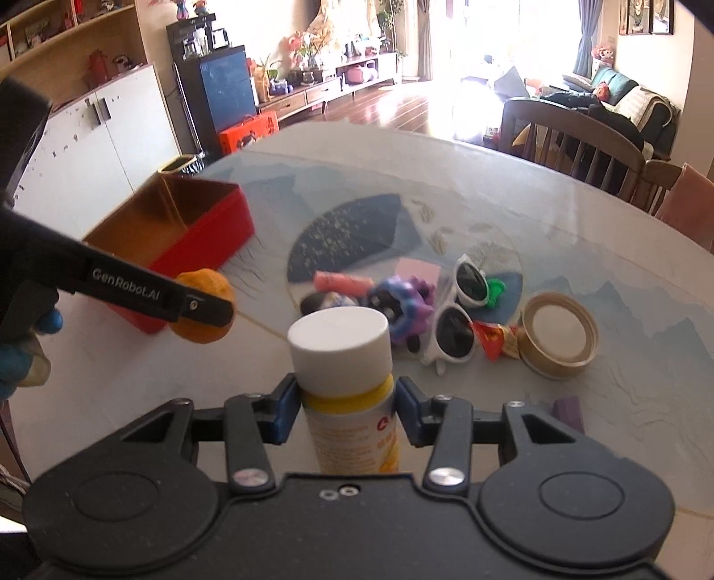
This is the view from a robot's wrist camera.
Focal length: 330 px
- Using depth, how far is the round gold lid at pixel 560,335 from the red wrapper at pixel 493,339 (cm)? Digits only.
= 7
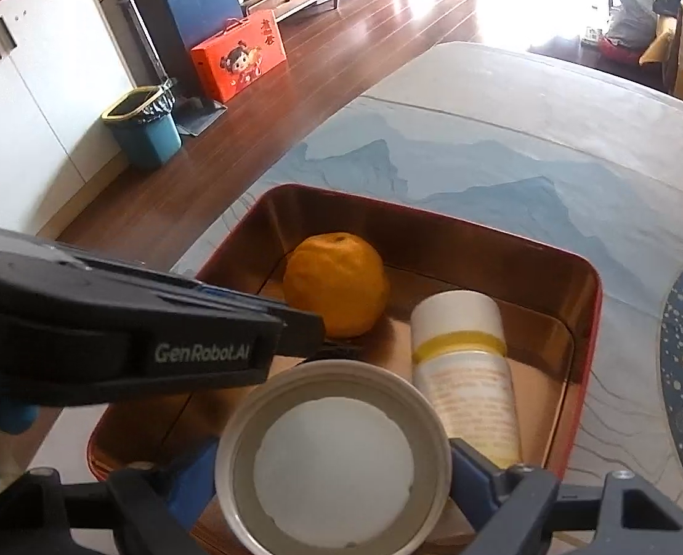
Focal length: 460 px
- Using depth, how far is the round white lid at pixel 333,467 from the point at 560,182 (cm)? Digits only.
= 29
